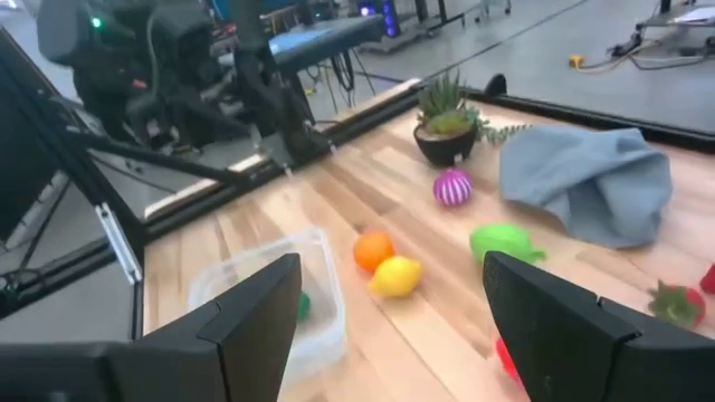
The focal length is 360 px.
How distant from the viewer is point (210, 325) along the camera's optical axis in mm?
64

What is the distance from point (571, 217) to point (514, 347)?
386 mm

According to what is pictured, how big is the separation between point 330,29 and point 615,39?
299.7 centimetres

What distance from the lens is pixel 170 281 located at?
1.881 feet

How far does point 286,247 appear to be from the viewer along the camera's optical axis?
1.483 ft

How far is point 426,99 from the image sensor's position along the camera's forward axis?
61.1cm

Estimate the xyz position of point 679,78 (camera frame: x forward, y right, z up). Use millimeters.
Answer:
(2278, 2032, 792)

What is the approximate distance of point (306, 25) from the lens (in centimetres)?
147.1

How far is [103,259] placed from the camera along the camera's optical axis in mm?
658

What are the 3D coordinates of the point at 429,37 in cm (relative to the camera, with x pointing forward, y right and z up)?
(478.0, 93.6, 219.9)

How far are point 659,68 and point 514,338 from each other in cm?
324.2

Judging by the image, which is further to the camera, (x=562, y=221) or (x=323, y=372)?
(x=562, y=221)

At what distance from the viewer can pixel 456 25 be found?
4.92 metres

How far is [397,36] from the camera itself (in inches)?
190.14

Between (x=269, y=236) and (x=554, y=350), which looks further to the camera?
(x=269, y=236)

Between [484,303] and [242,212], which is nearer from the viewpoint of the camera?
[484,303]

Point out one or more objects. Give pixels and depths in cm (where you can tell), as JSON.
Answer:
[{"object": "tupperware", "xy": [323, 324]}, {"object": "lemon", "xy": [399, 275], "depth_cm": 39.7}]

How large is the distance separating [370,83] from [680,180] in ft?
12.30
